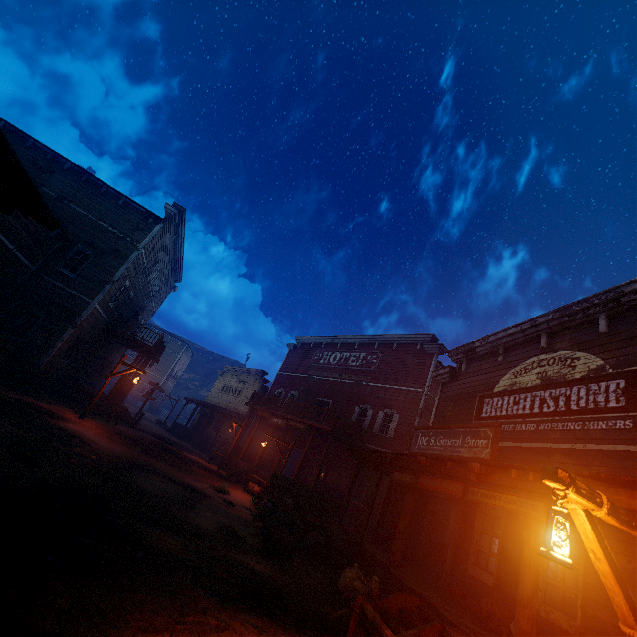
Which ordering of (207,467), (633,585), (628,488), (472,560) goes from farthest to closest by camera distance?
(207,467) > (472,560) > (633,585) > (628,488)

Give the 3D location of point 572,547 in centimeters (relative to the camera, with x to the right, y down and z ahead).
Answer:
(1019, 919, 1276)

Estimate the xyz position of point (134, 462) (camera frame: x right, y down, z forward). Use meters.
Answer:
(-6.61, 5.18, 11.47)

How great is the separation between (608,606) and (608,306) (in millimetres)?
6233

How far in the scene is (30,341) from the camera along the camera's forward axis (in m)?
15.2

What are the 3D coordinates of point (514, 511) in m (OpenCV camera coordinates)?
(3.46, 3.41, 5.63)

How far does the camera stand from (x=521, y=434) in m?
8.76

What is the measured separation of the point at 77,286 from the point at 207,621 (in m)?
17.5

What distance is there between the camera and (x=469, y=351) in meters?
12.7

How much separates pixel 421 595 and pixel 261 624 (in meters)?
3.69

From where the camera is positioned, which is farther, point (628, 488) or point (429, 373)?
point (429, 373)

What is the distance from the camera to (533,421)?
8570 millimetres

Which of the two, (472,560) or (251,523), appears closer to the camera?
(472,560)

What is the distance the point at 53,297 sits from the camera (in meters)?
16.0

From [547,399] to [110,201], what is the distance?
22321 mm

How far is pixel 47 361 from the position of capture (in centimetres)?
1548

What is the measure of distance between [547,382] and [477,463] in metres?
3.97

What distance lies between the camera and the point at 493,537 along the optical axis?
11.5m

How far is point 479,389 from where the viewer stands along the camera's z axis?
445 inches

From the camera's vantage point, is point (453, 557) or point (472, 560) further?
point (453, 557)

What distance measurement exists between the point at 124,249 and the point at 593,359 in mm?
20910

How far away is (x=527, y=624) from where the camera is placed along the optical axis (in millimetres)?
4797

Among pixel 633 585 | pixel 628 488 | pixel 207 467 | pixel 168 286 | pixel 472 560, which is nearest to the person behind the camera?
pixel 628 488
